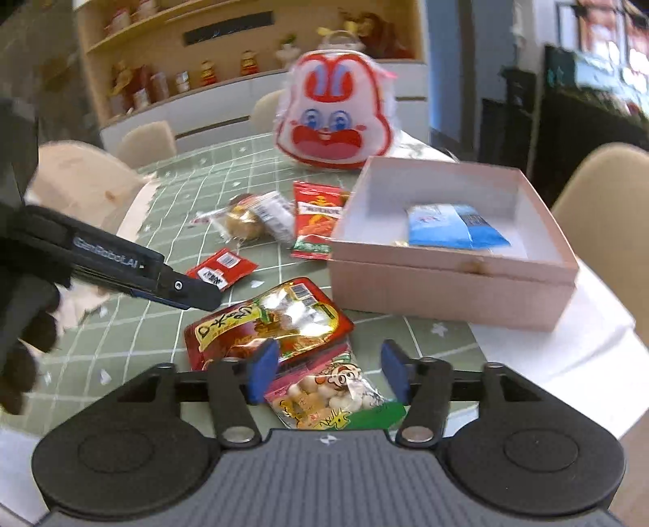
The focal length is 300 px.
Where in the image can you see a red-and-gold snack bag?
(268, 324)

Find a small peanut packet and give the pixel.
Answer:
(329, 397)

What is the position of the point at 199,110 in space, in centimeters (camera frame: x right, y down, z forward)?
(-60.6, -77.2, 117.9)

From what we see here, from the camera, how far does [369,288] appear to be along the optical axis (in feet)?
0.764

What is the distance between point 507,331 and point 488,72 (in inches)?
116.25

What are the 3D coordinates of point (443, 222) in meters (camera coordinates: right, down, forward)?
(0.110, -0.050, 0.273)

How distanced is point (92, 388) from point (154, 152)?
1064 millimetres

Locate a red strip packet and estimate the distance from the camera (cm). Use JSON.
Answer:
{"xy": [316, 219], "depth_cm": 33.4}

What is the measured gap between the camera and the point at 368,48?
1218 mm

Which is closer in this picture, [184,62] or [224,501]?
[224,501]

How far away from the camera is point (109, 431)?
46 millimetres

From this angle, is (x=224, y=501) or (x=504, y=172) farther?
(x=504, y=172)

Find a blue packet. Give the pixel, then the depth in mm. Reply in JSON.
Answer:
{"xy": [454, 227], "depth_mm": 258}

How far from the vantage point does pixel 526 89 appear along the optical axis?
1486 mm

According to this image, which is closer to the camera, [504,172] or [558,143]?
[504,172]

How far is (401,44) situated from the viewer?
118.2cm

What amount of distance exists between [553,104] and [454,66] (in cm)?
136.1

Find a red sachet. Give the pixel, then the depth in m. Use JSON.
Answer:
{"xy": [221, 270], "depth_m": 0.309}

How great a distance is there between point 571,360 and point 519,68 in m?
2.432

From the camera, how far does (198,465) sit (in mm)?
42

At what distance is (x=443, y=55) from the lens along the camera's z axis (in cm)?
231.7

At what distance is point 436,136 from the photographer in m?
3.015

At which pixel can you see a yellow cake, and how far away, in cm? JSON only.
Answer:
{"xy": [243, 223], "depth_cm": 34.0}
